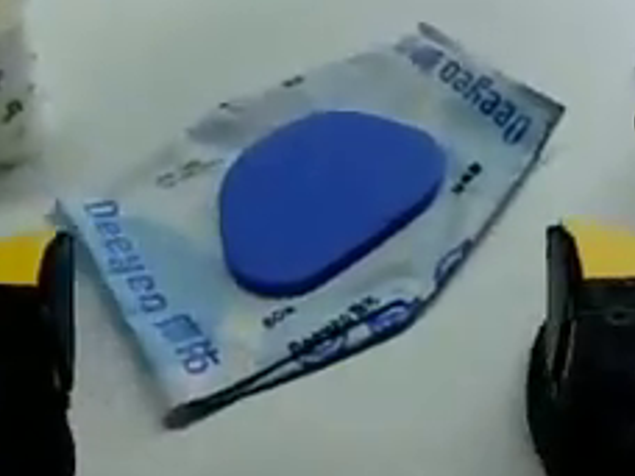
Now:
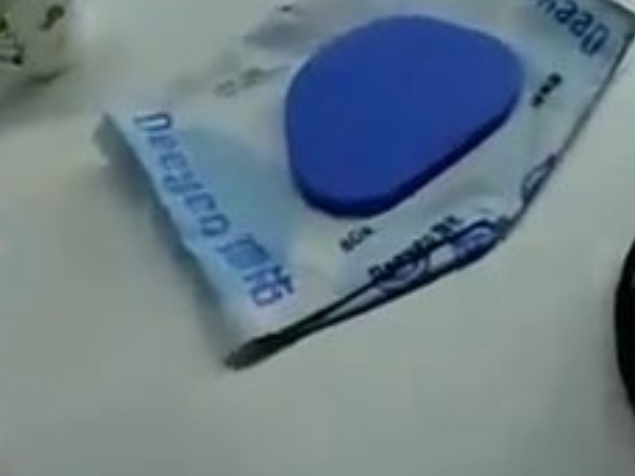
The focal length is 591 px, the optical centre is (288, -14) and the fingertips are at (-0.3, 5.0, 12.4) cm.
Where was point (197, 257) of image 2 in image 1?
[136, 331]
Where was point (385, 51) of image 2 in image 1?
[316, 143]
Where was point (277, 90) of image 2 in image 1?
[212, 181]
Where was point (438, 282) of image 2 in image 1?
[354, 357]
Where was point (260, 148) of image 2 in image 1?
[196, 235]
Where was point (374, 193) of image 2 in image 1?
[299, 275]
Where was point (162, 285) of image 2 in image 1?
[108, 355]
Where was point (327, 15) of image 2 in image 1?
[264, 110]
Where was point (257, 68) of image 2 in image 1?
[195, 160]
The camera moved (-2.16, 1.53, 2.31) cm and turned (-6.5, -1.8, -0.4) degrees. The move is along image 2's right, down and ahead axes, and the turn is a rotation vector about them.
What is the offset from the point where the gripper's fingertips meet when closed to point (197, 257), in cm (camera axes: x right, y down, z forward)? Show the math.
In image 1: (136, 331)
Lens distortion: too large to triangulate
Depth ≈ 17.9 cm
Right of the camera ≈ -3.0 cm
Down from the camera ≈ 9.0 cm
Offset = (right, down, depth) − fingertips = (-3.0, 9.0, 17.9) − (-0.3, 5.0, 12.4) = (-2.7, 4.0, 5.5) cm
Between the fingers? no
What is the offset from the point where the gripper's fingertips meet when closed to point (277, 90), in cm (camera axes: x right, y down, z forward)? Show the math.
In image 1: (212, 181)
Lens distortion: too large to triangulate
Depth ≈ 24.1 cm
Right of the camera = (x − centre x) × depth ÷ focal length = (277 − 288) × 24.1 ÷ 591 = -0.4 cm
Down from the camera = (y − centre y) × depth ÷ focal length = (90 − (-14)) × 24.1 ÷ 591 = 4.2 cm
Offset = (right, down, depth) − fingertips = (-0.4, 4.2, 24.1) − (-0.3, 5.0, 12.4) = (-0.1, -0.8, 11.7) cm
Between the fingers? no
